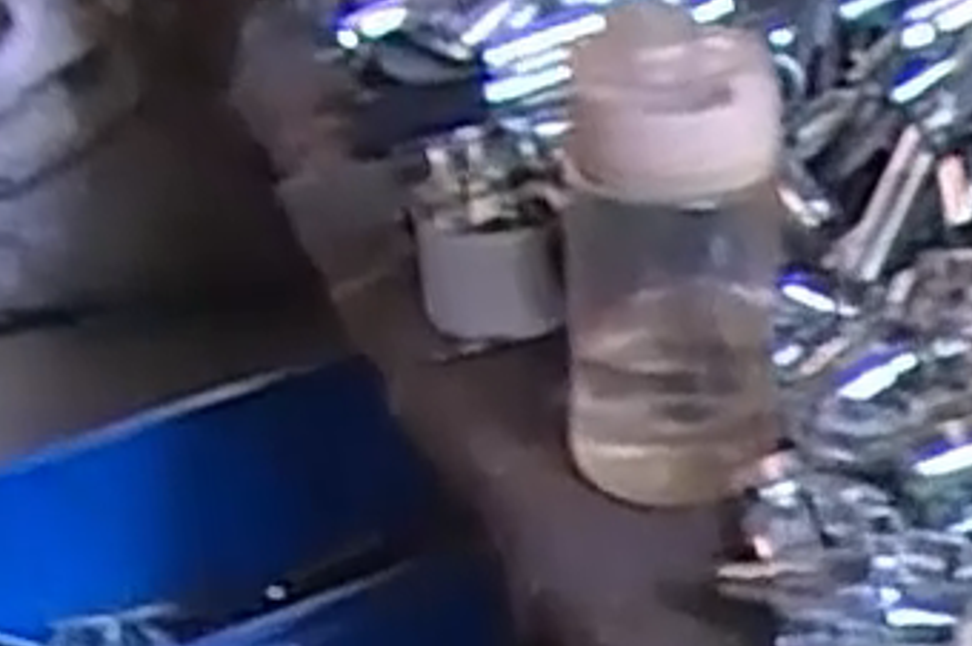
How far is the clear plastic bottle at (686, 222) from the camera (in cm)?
62.0
